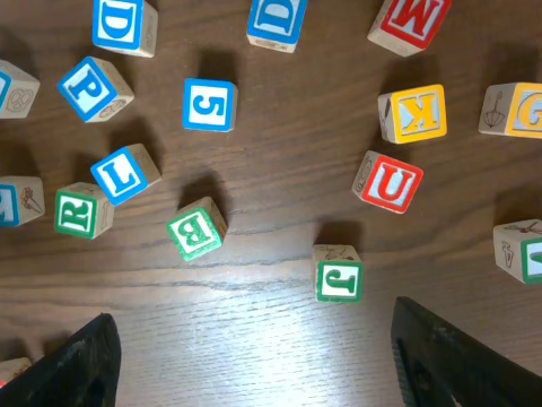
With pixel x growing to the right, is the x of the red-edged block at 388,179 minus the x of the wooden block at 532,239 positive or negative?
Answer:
negative
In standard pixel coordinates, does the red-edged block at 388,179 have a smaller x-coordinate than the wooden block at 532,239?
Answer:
yes
